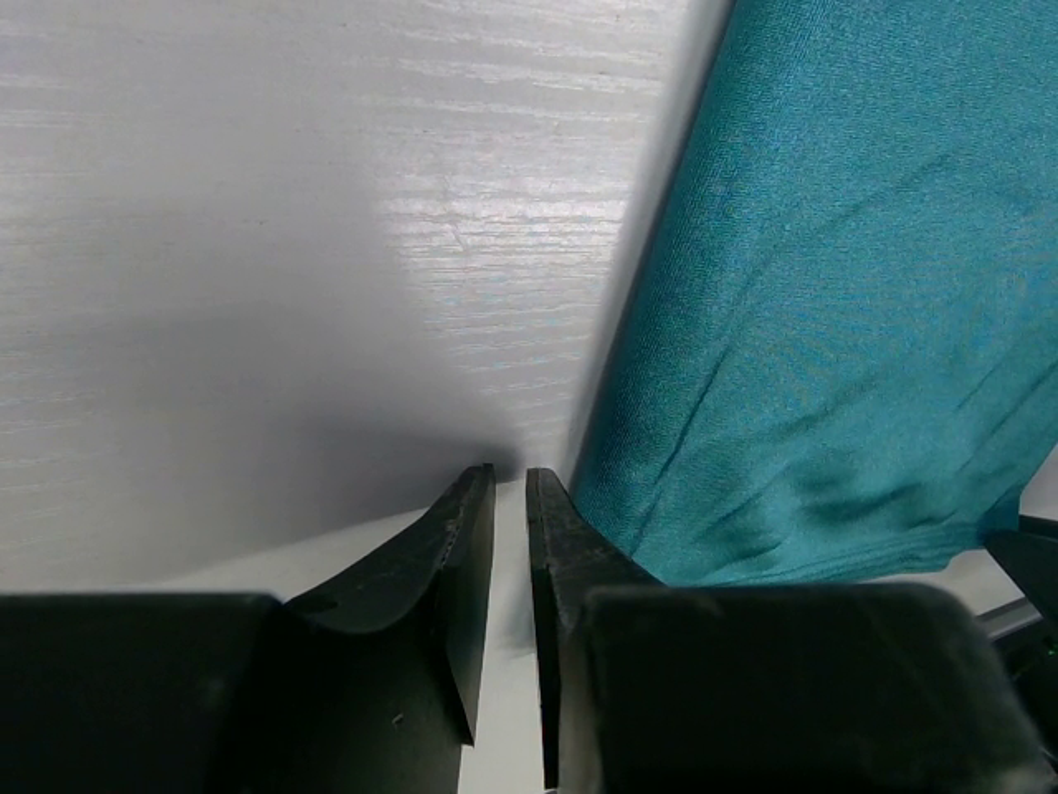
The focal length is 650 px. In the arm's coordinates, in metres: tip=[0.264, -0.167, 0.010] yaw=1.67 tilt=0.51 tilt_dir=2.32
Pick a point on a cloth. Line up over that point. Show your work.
Cloth: at (829, 406)
Going straight down, the gripper lands at: (503, 468)
Offset right in the picture ≈ 0.104 m
Offset up in the picture ≈ -0.010 m (as if seen from straight overhead; perspective puts the point's pixel above the landing spot)
Picture right, in the arm's axes = (cos(yaw), sin(yaw)) = (cos(1.67), sin(1.67)) = (-0.099, 0.995)
Picture up, in the arm's axes = (-sin(yaw), cos(yaw)) = (-0.995, -0.099)
Move = offset right × picture right + offset up × picture up = 0.104 × (-0.099, 0.995) + (-0.010) × (-0.995, -0.099) = (0.000, 0.104) m
New position = tip + move = (0.264, -0.167) + (0.000, 0.104) = (0.264, -0.063) m
Length of the move = √(0.000² + 0.104²) = 0.104 m
Lined up already (within 0.02 m)? 0.104 ≥ 0.02, so no
